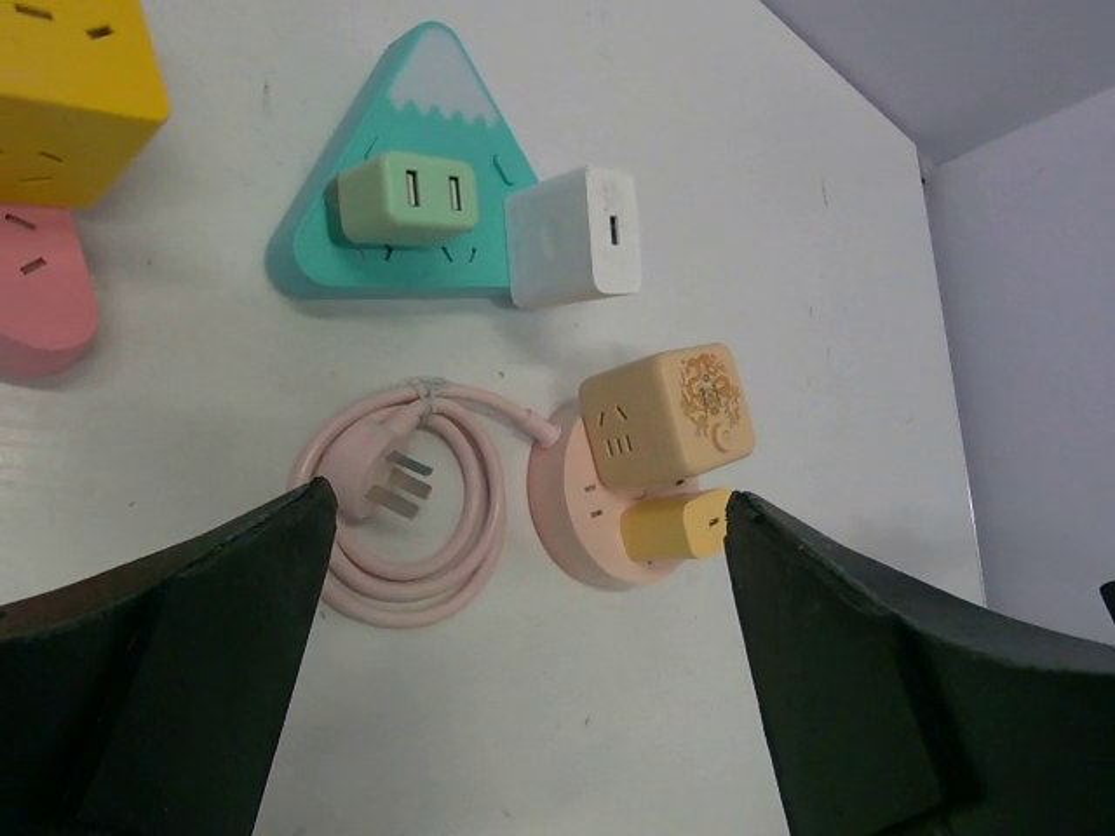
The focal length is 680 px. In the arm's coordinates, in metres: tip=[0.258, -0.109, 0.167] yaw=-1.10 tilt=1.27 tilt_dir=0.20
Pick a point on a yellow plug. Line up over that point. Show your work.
Yellow plug: at (683, 526)
Going straight down, the gripper lands at: (282, 552)
Offset right in the image ~ 0.155 m
Offset up in the image ~ 0.019 m
Image right, in the arm's axes = (cos(yaw), sin(yaw)) = (cos(-1.10), sin(-1.10)) = (0.454, -0.891)
Image up, in the arm's axes = (-sin(yaw), cos(yaw)) = (0.891, 0.454)
Move = offset right * image right + offset up * image up = 0.155 * (0.454, -0.891) + 0.019 * (0.891, 0.454) = (0.087, -0.129) m
Goal = tip + move = (0.258, -0.109) + (0.087, -0.129) = (0.345, -0.238) m
Length of the move = sqrt(0.087**2 + (-0.129)**2) = 0.156 m
Lined up to begin with (within 0.02 m)? 0.156 >= 0.02, so no
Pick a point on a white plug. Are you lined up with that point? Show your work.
White plug: at (575, 222)
Going straight down, the gripper lands at: (282, 552)
Offset right in the image ~ 0.076 m
Offset up in the image ~ 0.138 m
Image right, in the arm's axes = (cos(yaw), sin(yaw)) = (cos(-1.10), sin(-1.10)) = (0.454, -0.891)
Image up, in the arm's axes = (-sin(yaw), cos(yaw)) = (0.891, 0.454)
Move = offset right * image right + offset up * image up = 0.076 * (0.454, -0.891) + 0.138 * (0.891, 0.454) = (0.157, -0.005) m
Goal = tip + move = (0.258, -0.109) + (0.157, -0.005) = (0.415, -0.114) m
Length of the move = sqrt(0.157**2 + (-0.005)**2) = 0.157 m
Lined up (within 0.02 m)? 0.157 >= 0.02, so no
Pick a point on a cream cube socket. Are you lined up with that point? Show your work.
Cream cube socket: at (668, 418)
Going straight down, the gripper lands at: (282, 552)
Offset right in the image ~ 0.129 m
Offset up in the image ~ 0.061 m
Image right, in the arm's axes = (cos(yaw), sin(yaw)) = (cos(-1.10), sin(-1.10)) = (0.454, -0.891)
Image up, in the arm's axes = (-sin(yaw), cos(yaw)) = (0.891, 0.454)
Move = offset right * image right + offset up * image up = 0.129 * (0.454, -0.891) + 0.061 * (0.891, 0.454) = (0.113, -0.087) m
Goal = tip + move = (0.258, -0.109) + (0.113, -0.087) = (0.371, -0.196) m
Length of the move = sqrt(0.113**2 + (-0.087)**2) = 0.143 m
Lined up (within 0.02 m)? 0.143 >= 0.02, so no
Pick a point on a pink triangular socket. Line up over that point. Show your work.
Pink triangular socket: at (47, 303)
Going straight down, the gripper lands at: (282, 552)
Offset right in the image ~ -0.089 m
Offset up in the image ~ 0.065 m
Image right, in the arm's axes = (cos(yaw), sin(yaw)) = (cos(-1.10), sin(-1.10)) = (0.454, -0.891)
Image up, in the arm's axes = (-sin(yaw), cos(yaw)) = (0.891, 0.454)
Move = offset right * image right + offset up * image up = -0.089 * (0.454, -0.891) + 0.065 * (0.891, 0.454) = (0.018, 0.109) m
Goal = tip + move = (0.258, -0.109) + (0.018, 0.109) = (0.276, 0.000) m
Length of the move = sqrt(0.018**2 + 0.109**2) = 0.110 m
Lined up to begin with (within 0.02 m)? 0.110 >= 0.02, so no
